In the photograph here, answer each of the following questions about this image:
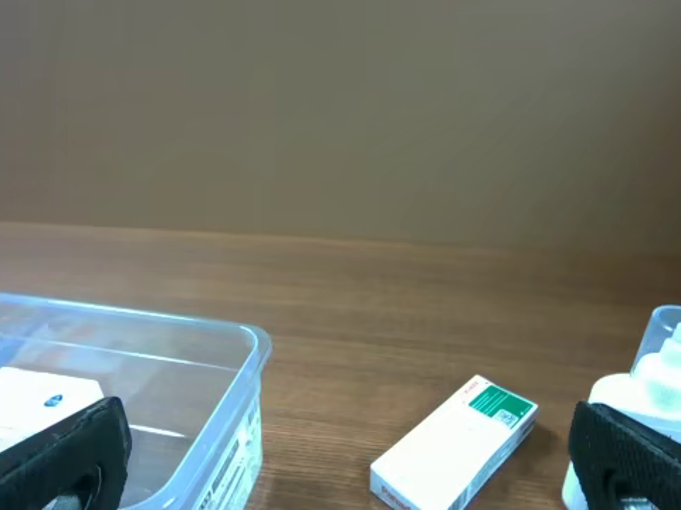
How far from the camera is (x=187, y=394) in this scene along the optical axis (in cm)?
32.6

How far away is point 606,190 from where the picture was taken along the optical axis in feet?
1.843

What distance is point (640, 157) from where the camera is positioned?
538 millimetres

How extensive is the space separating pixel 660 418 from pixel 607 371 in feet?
0.610

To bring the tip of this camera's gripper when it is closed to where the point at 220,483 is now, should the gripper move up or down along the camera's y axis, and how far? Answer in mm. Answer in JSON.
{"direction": "down", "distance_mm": 73}

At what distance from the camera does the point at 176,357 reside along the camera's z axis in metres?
0.307

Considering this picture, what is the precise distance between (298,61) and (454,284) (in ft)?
1.061

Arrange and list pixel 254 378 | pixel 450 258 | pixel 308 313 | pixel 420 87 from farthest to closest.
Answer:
pixel 450 258, pixel 420 87, pixel 308 313, pixel 254 378

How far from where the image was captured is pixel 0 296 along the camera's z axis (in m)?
0.311

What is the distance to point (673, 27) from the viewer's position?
47.4cm

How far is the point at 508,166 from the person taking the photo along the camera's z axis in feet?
1.865

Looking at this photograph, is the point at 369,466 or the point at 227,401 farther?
the point at 369,466

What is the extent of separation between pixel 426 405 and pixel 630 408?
0.160 m

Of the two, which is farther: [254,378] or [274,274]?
[274,274]

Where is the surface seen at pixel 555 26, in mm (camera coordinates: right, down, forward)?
(236, -252, 491)

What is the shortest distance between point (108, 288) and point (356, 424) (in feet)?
1.134

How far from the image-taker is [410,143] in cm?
57.5

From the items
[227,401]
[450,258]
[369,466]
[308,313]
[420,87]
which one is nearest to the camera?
[227,401]

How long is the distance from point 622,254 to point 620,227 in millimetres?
40

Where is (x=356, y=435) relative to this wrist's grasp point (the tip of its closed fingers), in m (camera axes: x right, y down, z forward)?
(0.008, 0.095, 0.235)

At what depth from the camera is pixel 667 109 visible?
510mm

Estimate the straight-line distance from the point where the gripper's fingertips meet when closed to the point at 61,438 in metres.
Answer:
0.053

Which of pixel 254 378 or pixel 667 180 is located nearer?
pixel 254 378

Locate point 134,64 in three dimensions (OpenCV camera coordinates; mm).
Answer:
(-259, -240, 586)

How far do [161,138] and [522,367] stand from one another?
0.526 m

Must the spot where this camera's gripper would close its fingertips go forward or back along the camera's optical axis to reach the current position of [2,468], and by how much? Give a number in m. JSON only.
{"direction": "back", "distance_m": 0.029}

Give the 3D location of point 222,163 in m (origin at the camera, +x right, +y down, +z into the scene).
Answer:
(-0.159, -0.124, 0.628)
